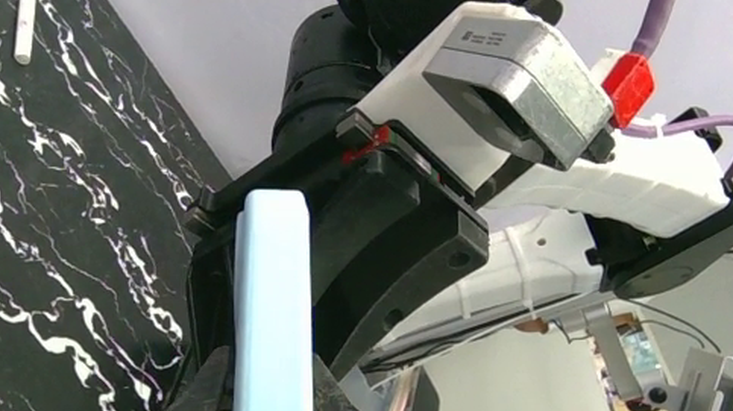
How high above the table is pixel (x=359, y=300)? 0.253 metres
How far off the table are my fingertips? 0.262 metres
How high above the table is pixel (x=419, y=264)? 0.279 metres
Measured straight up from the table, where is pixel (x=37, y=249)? 0.000 metres
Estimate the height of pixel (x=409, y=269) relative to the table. 0.275 metres
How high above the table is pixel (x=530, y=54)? 0.338 metres
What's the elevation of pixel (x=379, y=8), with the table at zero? 0.295 metres
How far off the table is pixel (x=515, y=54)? 0.334 metres
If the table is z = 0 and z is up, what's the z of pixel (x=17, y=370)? 0.000 metres
